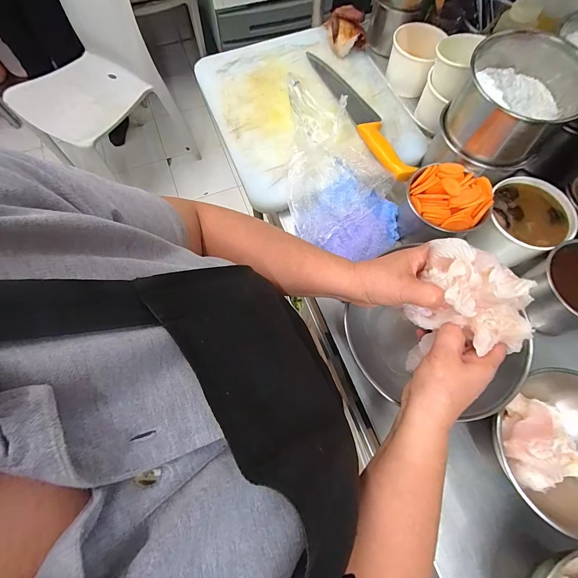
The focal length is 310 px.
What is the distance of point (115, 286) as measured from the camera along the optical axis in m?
0.163

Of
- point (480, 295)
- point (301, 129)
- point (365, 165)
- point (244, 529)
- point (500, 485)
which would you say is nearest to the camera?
point (244, 529)

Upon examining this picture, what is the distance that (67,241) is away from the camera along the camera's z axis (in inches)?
6.00

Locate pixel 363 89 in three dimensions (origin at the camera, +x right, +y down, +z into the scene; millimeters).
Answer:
(149, -402, 622)

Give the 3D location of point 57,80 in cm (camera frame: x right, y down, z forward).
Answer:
(-90.6, -81.5, 121.1)

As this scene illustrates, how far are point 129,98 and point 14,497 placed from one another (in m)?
1.400

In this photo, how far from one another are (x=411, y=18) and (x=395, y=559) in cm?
85.2

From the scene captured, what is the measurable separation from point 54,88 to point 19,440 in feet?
5.167

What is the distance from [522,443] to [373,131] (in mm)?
514

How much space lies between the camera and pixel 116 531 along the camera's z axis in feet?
0.405

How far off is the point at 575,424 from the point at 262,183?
0.545 meters

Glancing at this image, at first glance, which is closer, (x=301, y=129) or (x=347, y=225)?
(x=347, y=225)

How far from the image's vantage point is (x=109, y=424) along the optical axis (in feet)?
0.455

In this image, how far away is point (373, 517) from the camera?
0.868 ft

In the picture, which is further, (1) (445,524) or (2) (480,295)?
(1) (445,524)

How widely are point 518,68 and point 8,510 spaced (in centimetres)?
70.1

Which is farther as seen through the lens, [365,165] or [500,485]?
[365,165]

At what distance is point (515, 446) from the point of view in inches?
14.22

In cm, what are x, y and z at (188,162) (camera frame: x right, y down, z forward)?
(-56.0, -70.6, 172.4)

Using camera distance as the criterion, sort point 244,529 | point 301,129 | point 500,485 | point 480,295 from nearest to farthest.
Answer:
point 244,529 → point 480,295 → point 500,485 → point 301,129

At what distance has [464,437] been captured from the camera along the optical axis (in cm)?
41.9

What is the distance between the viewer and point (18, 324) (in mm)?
126

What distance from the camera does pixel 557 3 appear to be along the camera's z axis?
459 millimetres
